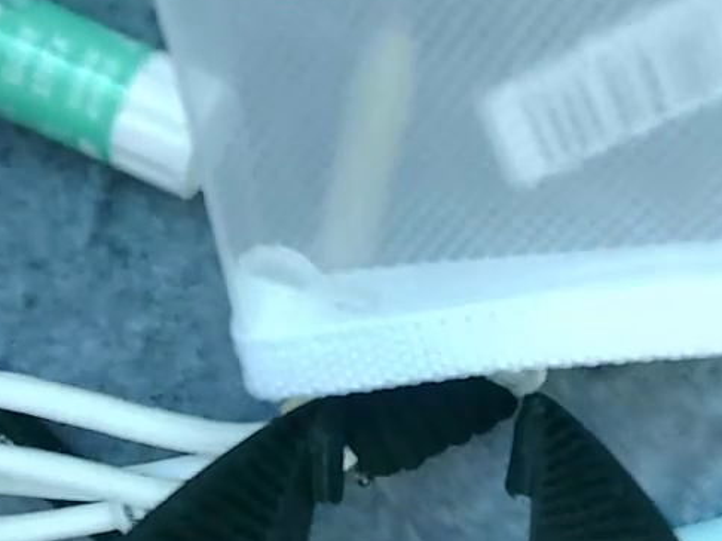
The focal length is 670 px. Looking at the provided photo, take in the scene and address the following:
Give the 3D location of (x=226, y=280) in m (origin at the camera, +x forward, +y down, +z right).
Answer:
(0.128, 0.002, -0.025)

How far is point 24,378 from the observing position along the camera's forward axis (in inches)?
5.31

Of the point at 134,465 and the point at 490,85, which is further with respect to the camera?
the point at 134,465

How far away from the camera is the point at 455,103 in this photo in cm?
11.0

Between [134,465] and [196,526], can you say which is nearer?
[196,526]

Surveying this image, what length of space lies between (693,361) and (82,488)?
11.9cm

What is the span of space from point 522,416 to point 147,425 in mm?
73

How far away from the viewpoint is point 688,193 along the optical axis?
0.367 feet

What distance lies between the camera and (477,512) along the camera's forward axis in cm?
14.1

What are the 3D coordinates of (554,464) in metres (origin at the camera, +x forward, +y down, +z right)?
(0.104, 0.031, 0.031)

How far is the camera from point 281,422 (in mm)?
114

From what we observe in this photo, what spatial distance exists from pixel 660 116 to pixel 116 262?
10.1cm

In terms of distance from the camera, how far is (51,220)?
0.425 ft

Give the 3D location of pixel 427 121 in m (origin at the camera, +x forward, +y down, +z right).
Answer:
(0.112, -0.025, 0.011)

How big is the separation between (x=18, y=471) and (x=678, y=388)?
0.414 feet

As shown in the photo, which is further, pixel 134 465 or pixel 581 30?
pixel 134 465

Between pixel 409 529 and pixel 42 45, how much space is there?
4.58 inches

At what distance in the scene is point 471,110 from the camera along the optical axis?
11.1cm

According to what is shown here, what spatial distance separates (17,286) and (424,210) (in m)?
0.081

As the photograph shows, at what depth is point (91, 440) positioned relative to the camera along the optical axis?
14.9 centimetres

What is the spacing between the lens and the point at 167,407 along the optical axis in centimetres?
14.0
